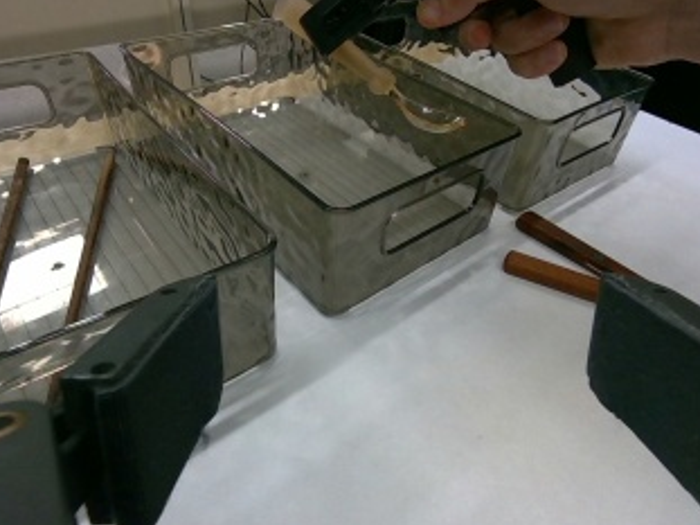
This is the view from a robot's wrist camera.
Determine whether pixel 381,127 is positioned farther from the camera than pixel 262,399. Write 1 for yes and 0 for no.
1
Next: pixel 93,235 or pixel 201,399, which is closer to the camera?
pixel 201,399
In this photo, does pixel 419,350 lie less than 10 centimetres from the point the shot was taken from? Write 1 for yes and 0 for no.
0
